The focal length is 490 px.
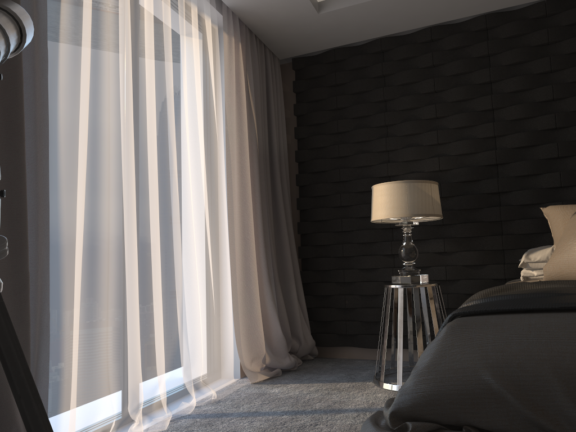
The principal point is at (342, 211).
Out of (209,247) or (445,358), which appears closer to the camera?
(445,358)

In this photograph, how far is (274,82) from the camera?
160 inches

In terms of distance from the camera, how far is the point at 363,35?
385 centimetres

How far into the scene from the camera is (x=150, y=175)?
7.83 feet

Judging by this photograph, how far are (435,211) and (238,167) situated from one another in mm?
1350

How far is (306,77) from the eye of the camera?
13.6 feet

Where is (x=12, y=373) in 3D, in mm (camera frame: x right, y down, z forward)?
(-551, 271, 827)

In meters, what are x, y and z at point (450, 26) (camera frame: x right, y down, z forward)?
(0.81, -1.38, 3.69)

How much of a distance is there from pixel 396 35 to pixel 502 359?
3.15 meters

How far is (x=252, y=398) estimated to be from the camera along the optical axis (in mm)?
2845

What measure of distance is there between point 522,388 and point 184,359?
1.84 meters

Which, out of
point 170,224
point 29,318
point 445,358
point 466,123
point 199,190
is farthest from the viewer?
point 466,123

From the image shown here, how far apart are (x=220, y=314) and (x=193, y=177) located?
0.88 metres

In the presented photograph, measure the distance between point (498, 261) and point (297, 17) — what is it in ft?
7.30

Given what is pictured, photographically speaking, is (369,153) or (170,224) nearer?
(170,224)

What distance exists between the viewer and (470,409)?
51.4 inches

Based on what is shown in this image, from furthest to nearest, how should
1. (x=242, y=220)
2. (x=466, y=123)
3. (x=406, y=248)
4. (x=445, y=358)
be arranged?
(x=466, y=123) > (x=242, y=220) > (x=406, y=248) > (x=445, y=358)

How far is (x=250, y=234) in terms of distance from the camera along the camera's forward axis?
10.9ft

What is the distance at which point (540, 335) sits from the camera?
136 centimetres

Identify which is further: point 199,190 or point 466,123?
point 466,123

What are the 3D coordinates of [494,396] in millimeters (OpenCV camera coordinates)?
(397, 485, 1291)

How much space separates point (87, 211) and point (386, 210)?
1645 mm

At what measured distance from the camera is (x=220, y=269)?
10.2 feet
